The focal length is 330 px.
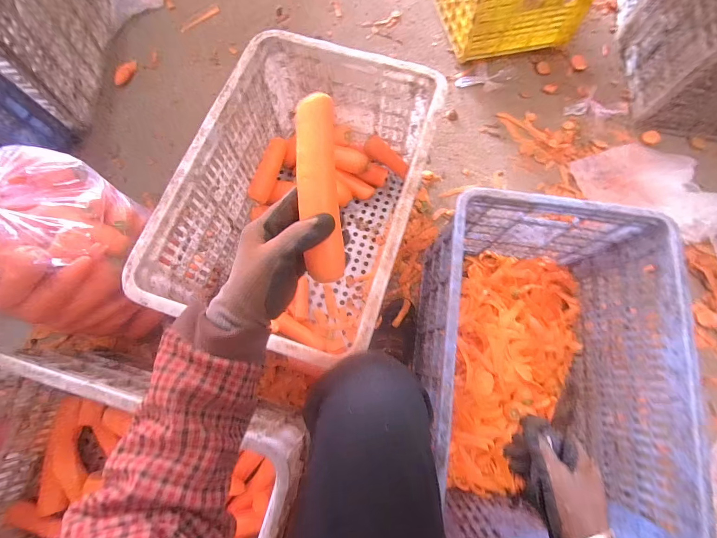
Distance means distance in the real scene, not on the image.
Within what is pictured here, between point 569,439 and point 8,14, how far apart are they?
114.1 centimetres

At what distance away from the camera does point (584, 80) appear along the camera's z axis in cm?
91.5

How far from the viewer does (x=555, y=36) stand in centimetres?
86.1

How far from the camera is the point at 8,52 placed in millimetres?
607

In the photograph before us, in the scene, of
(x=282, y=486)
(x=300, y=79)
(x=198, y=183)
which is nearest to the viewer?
(x=282, y=486)

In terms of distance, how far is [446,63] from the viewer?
35.85 inches

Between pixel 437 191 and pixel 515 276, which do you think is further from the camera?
pixel 437 191

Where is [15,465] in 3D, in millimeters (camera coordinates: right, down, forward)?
(-600, 343, 584)

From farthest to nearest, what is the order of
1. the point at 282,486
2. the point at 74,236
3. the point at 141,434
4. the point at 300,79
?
the point at 300,79 → the point at 74,236 → the point at 282,486 → the point at 141,434

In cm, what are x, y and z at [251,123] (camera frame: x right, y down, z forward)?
(-20.4, -27.8, 63.9)

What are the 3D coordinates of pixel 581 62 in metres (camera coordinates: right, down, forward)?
(0.616, -0.570, 0.924)

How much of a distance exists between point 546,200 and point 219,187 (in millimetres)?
549

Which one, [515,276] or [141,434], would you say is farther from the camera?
[515,276]

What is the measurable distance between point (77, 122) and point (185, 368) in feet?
2.69

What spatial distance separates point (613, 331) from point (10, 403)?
40.13 inches

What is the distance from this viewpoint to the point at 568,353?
67.4 centimetres

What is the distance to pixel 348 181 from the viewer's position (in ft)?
2.45

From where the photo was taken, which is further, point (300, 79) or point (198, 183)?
point (300, 79)

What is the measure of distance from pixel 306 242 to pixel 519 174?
726mm

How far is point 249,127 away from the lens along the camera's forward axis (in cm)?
63.4

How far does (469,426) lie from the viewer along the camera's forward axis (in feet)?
2.06

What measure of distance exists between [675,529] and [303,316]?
634mm

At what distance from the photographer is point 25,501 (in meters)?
0.59
